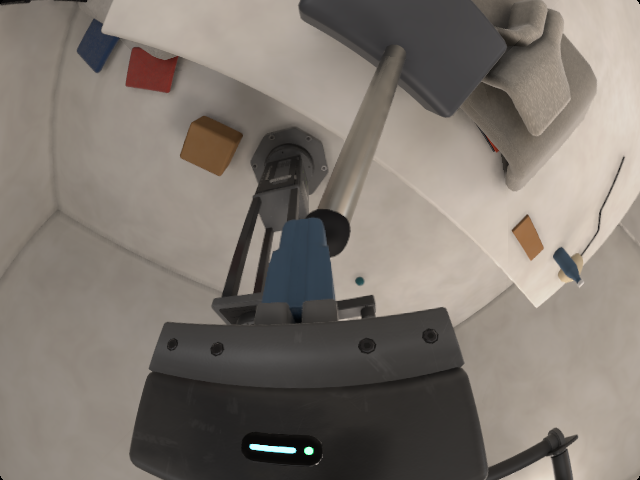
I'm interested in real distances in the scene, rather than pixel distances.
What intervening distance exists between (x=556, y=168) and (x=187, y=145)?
56.03 inches

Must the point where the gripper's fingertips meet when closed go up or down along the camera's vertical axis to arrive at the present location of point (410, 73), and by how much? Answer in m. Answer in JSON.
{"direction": "up", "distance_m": 0.214}

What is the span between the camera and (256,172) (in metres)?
1.164

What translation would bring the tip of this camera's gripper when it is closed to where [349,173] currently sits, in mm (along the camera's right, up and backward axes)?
(27, 50, -32)

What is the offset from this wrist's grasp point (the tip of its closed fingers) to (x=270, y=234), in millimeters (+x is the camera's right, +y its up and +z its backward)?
(-171, 23, -714)

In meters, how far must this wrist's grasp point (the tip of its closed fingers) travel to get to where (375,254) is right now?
1.564

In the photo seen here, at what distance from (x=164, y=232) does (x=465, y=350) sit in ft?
10.581

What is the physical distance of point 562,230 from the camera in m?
0.614

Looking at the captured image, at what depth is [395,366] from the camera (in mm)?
53

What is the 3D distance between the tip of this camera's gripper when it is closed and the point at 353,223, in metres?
1.350

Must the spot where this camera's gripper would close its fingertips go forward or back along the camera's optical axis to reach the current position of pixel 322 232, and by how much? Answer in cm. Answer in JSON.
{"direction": "back", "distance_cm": 2.1}

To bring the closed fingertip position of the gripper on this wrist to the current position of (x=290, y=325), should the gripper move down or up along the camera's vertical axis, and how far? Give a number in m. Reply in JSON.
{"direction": "down", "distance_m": 0.021}

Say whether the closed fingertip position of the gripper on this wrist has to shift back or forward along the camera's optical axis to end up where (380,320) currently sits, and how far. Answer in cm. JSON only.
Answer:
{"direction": "back", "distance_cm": 6.8}

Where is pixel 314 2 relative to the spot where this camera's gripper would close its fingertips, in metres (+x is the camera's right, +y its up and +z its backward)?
(0.000, 0.275, -0.047)

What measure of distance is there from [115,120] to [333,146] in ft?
4.197

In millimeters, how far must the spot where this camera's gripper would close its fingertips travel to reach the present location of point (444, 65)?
301

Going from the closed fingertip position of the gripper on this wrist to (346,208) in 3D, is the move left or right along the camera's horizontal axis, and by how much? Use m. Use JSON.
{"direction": "right", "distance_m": 0.024}

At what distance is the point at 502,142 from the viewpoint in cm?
32.6

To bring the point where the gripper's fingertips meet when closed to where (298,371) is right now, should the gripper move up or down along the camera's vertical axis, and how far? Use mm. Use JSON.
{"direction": "down", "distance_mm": 30}

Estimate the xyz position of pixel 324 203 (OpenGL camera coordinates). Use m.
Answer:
(0.003, 0.025, -0.162)
